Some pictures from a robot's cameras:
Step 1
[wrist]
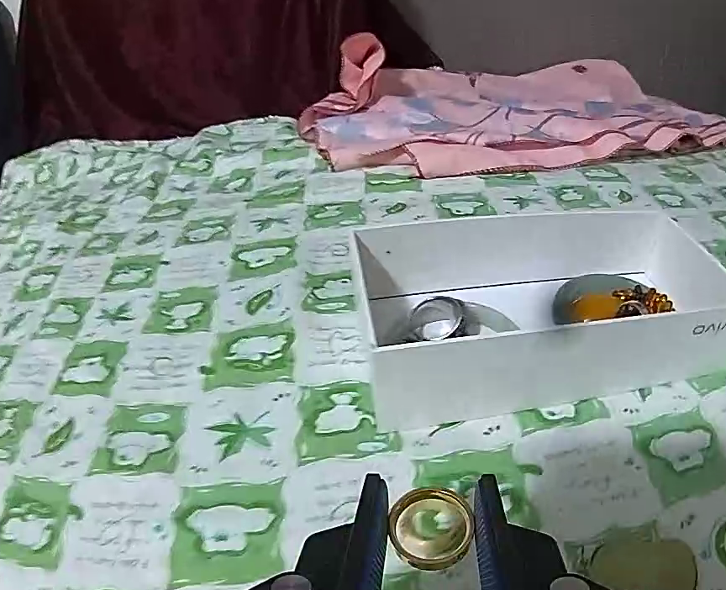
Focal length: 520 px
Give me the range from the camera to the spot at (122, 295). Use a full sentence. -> Along the camera's viewing axis, the spot at (122, 295) is 309 mm out.
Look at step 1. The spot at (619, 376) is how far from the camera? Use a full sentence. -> The spot at (619, 376) appears at a camera distance of 207 mm.
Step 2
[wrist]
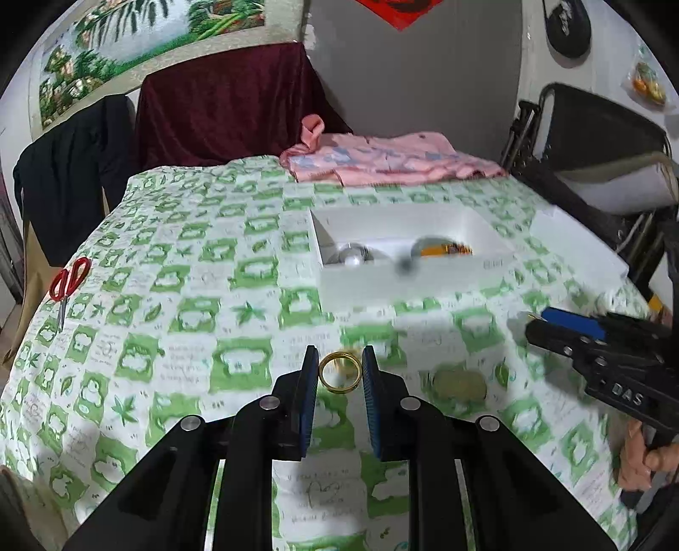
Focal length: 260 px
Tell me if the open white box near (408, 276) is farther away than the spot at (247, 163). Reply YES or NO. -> NO
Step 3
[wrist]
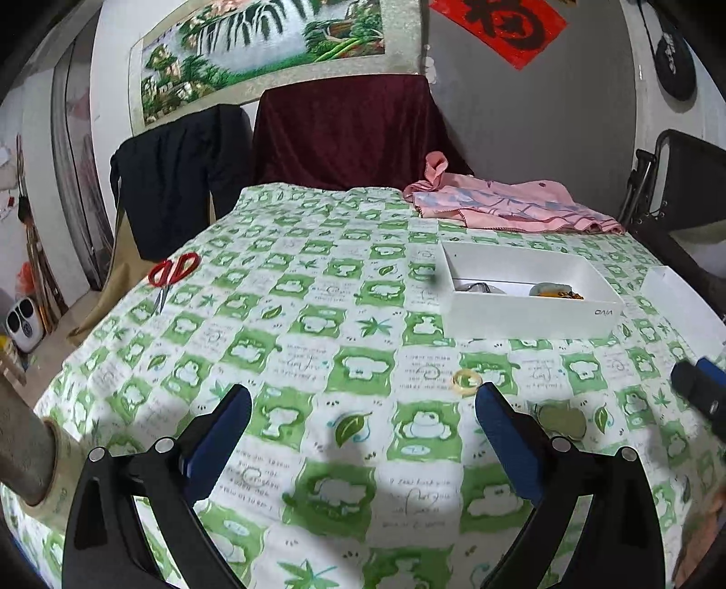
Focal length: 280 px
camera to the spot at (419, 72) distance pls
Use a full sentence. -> From the lens, the spot at (419, 72) is about 552 mm away.
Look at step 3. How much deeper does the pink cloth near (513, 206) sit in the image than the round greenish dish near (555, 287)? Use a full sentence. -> Seen from the camera, the pink cloth near (513, 206) lies further off than the round greenish dish near (555, 287) by about 216 mm.
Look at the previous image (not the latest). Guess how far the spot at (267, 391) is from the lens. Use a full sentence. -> The spot at (267, 391) lies at roughly 153 mm from the camera.
